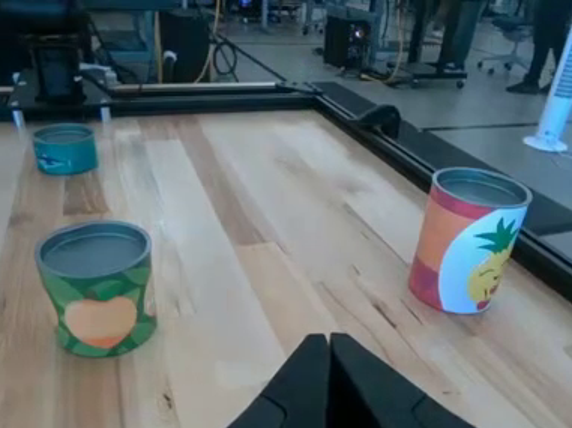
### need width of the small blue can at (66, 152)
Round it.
About 6 cm

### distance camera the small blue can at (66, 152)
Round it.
About 50 cm

